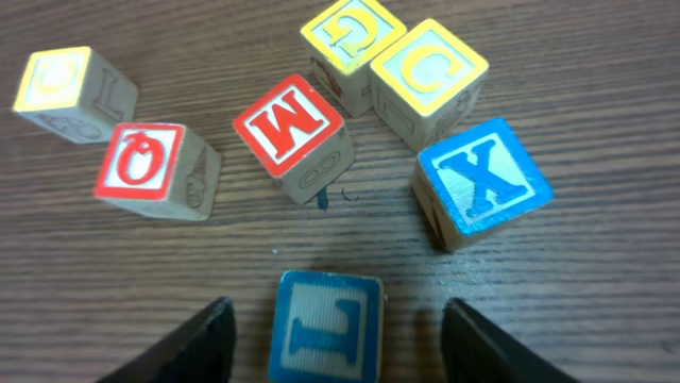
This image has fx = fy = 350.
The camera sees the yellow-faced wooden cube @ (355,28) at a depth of 12 cm.
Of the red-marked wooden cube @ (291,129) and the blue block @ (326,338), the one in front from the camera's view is the blue block.
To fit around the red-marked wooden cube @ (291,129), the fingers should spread 3 cm.
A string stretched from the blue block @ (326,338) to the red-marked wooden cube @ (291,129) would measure 7 cm.
